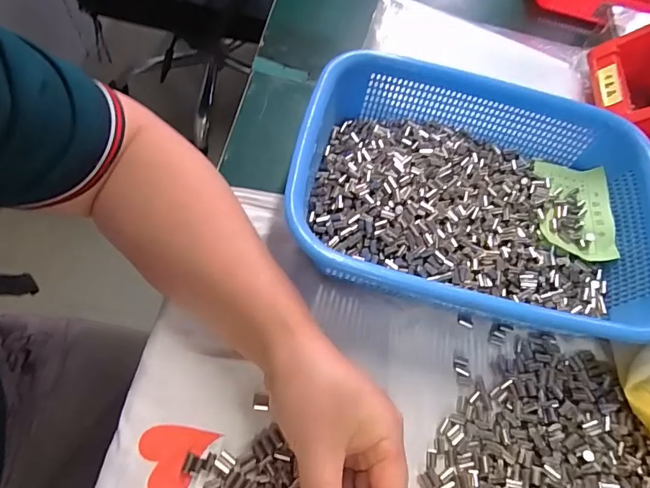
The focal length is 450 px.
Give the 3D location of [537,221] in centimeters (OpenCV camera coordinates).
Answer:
(18.2, -2.0, 37.7)

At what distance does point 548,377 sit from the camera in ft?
1.090

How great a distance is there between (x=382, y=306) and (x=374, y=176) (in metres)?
0.102

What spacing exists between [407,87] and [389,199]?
0.381 feet

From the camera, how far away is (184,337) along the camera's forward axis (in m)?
0.318

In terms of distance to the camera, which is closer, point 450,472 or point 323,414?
point 323,414

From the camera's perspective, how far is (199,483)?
0.280 metres

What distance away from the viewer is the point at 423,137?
38.1 centimetres

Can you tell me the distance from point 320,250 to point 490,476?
190 mm

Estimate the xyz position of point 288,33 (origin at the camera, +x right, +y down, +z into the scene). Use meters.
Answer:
(-0.040, -0.230, 0.483)

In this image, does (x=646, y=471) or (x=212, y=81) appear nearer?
(x=646, y=471)

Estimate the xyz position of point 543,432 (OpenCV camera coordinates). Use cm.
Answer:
(15.2, 13.1, 31.0)

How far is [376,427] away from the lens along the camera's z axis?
0.808 feet

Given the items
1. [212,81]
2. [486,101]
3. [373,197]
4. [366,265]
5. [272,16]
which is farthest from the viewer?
[212,81]

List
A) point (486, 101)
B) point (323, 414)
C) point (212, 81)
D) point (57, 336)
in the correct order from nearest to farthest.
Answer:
point (323, 414)
point (486, 101)
point (57, 336)
point (212, 81)

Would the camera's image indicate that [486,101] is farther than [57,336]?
No

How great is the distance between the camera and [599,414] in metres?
0.318

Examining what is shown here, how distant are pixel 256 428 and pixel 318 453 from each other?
3.02 inches

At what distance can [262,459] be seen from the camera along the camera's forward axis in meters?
0.289

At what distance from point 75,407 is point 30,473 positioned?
0.060m

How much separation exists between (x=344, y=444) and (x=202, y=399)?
11.3 cm

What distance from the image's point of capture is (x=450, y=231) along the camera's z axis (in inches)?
13.58

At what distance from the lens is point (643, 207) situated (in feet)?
1.164
